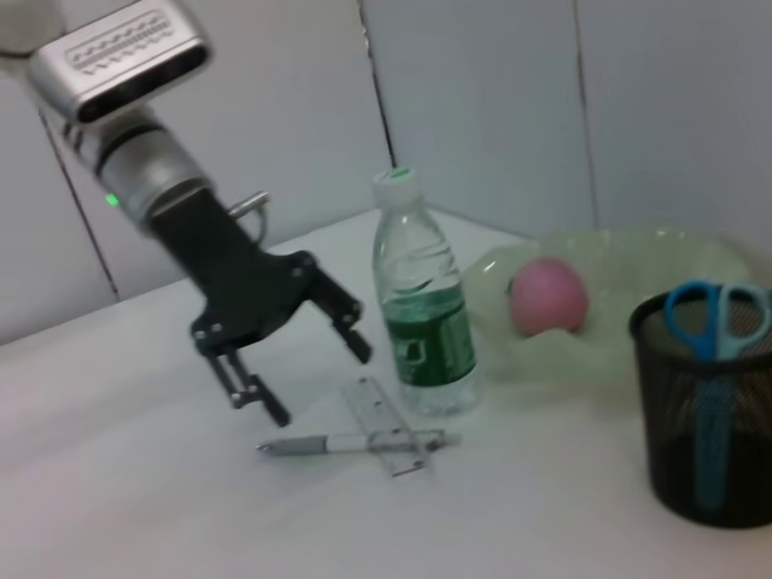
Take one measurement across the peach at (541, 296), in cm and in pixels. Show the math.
Physical size ≈ 6.2 cm
Edges: (509, 299), (587, 292)
Size in pixels = sqrt((587 - 509)^2 + (299 - 292)^2) = 78 px
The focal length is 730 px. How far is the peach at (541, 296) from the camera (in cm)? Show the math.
Depth = focal length * physical size / size in pixels = 730 * 6.2 / 78 = 58.0 cm
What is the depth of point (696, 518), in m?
0.390
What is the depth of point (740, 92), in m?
0.514
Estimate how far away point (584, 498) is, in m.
0.428
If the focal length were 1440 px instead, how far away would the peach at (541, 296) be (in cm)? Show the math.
Depth = focal length * physical size / size in pixels = 1440 * 6.2 / 78 = 114.5 cm
